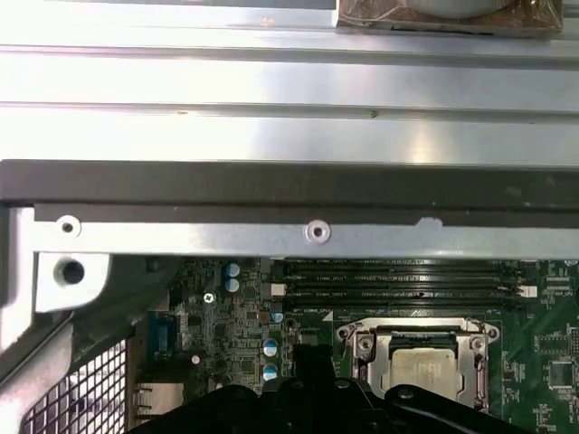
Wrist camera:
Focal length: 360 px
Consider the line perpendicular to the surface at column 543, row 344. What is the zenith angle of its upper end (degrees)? 1 deg
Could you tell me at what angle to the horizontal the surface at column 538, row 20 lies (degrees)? 2 deg
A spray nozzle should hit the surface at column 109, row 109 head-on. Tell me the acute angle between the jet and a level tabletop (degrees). 90 deg
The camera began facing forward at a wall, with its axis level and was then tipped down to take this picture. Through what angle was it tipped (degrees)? 86 deg
